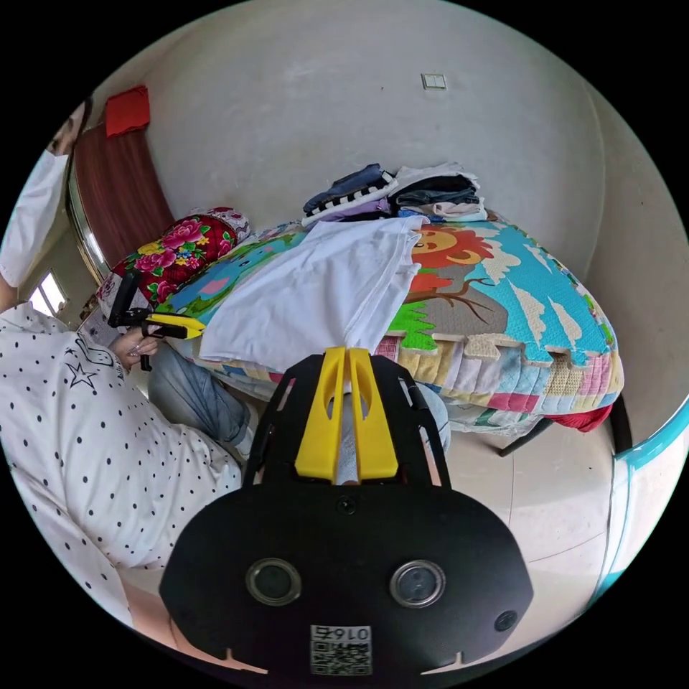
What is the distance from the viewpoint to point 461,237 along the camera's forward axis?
0.474m

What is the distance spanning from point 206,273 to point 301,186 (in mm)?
743

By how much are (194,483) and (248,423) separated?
630mm

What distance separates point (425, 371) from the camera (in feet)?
0.919

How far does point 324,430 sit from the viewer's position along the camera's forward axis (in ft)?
0.230

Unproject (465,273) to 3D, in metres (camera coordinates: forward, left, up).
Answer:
(0.335, -0.230, 0.145)

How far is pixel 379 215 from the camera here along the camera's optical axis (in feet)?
2.362

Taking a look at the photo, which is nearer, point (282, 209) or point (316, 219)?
point (316, 219)

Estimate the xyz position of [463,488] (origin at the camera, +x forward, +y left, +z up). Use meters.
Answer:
(0.571, -0.438, -0.524)

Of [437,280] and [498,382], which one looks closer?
[498,382]

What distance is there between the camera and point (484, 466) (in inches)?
23.73

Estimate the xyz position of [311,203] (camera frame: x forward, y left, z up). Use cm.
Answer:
(78.6, 16.5, 66.9)

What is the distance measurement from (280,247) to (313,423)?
0.899 meters

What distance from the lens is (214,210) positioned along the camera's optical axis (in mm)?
1024

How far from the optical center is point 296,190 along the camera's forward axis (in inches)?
38.72

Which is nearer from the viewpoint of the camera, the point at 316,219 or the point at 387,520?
the point at 387,520

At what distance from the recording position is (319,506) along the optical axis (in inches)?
1.73

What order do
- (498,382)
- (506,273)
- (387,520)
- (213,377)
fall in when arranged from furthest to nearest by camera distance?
1. (213,377)
2. (506,273)
3. (498,382)
4. (387,520)

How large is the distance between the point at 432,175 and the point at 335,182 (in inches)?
23.66

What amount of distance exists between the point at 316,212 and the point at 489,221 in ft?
2.409

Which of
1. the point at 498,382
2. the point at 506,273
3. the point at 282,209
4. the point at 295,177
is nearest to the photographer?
the point at 498,382

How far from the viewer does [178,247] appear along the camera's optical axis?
0.828m

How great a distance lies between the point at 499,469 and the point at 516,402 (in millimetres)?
623
